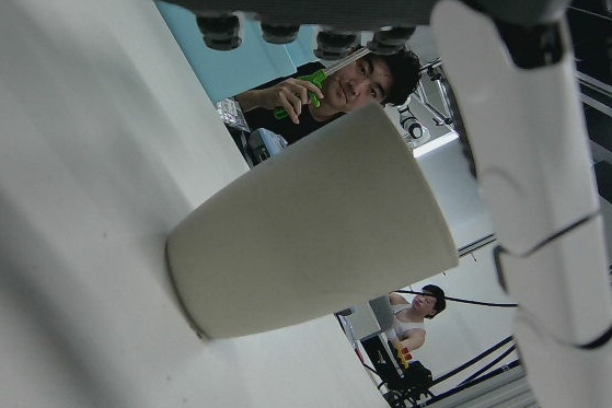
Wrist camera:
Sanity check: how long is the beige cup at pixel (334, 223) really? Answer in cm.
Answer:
10.6
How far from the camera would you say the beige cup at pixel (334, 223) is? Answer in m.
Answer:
0.182
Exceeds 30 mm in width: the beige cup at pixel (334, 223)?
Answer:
yes
